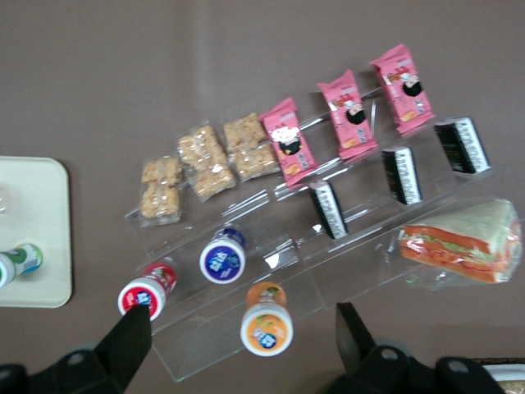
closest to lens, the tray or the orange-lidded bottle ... The orange-lidded bottle
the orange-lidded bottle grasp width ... 53 millimetres
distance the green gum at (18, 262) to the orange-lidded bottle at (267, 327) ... 447 millimetres
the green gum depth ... 514 millimetres
